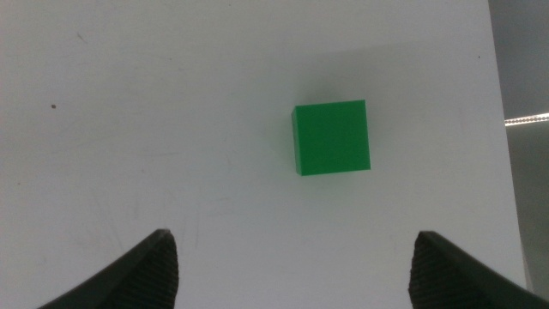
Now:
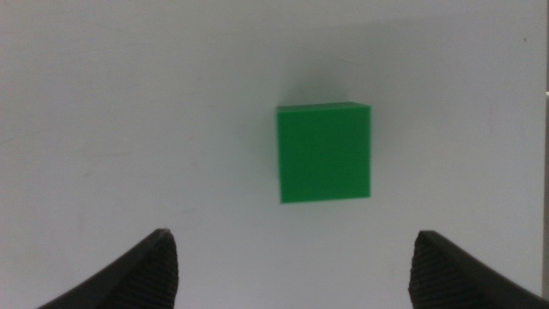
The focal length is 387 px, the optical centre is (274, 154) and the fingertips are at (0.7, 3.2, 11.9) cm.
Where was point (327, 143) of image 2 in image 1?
[335, 128]
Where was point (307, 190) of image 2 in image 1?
[321, 164]
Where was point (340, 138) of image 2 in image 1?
[344, 124]
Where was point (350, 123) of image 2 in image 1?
[351, 112]
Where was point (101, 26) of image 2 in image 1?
[157, 57]
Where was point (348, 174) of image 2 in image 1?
[352, 152]
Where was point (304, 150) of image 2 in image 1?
[318, 133]
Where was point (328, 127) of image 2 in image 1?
[334, 116]
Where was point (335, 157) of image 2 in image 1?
[342, 138]
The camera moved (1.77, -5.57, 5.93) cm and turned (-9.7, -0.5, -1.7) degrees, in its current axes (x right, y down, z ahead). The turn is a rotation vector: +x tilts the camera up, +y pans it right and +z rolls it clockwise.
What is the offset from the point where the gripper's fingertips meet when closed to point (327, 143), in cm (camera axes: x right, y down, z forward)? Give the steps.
Same point in image 1: (335, 128)
Lens distortion: small
Without the rotation = (335, 128) rotated by (9.7, 0.5, 1.7) degrees = (342, 63)
Parallax in y = 63 − 143 = -80 px
Pixels from centre = 63 − 154 = -91 px
Depth = (focal length × move down − pixels from centre × move ahead) ÷ parallax = (387 × (-5.57) − (-91) × 5.93) ÷ (-80) = (-2155.59 − (-539.63)) ÷ (-80) = -1615.96 ÷ (-80) = 20.2 cm
Right of the camera = (x − centre x) × depth ÷ focal length = (327 − 274) × 20.2 ÷ 387 = 2.8 cm
Down from the camera = (y − centre y) × depth ÷ focal length = (143 − 154) × 20.2 ÷ 387 = -0.6 cm
Offset = (right, down, depth) − fingertips = (2.8, -0.6, 20.2) − (0.7, 3.2, 11.9) = (2.1, -3.8, 8.3) cm
Between the fingers? no
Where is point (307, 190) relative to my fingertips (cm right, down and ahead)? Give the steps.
Same point in image 1: (321, 164)
Lens distortion: small
Without the rotation = (321, 164) rotated by (9.7, 0.5, 1.7) degrees = (326, 100)
Parallax in y = 100 − 190 = -90 px
Pixels from centre = 100 − 154 = -54 px
Depth = (focal length × move down − pixels from centre × move ahead) ÷ parallax = (387 × (-5.57) − (-54) × 5.93) ÷ (-90) = (-2155.59 − (-320.22)) ÷ (-90) = -1835.37 ÷ (-90) = 20.4 cm
Right of the camera = (x − centre x) × depth ÷ focal length = (307 − 274) × 20.4 ÷ 387 = 1.7 cm
Down from the camera = (y − centre y) × depth ÷ focal length = (190 − 154) × 20.4 ÷ 387 = 1.9 cm
Offset = (right, down, depth) − fingertips = (1.7, 1.9, 20.4) − (0.7, 3.2, 11.9) = (1.0, -1.3, 8.5) cm
Between the fingers? no
